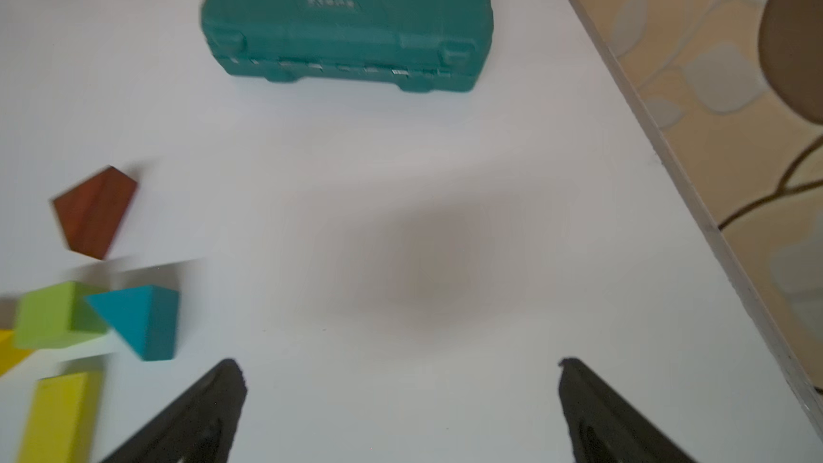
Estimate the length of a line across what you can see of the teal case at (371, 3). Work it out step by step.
Physical size ≈ 24.8 cm
Edges: (203, 3), (490, 3)
Size in the image = 490 − 203 = 287 px
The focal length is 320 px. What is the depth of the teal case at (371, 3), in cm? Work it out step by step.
Distance = focal length × physical size / size in the image = 320 × 24.8 / 287 = 27.7 cm
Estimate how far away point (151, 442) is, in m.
0.066
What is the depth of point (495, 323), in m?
0.228
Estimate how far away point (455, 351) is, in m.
0.220
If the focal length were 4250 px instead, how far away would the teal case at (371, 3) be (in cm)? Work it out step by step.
Distance = focal length × physical size / size in the image = 4250 × 24.8 / 287 = 367.2 cm
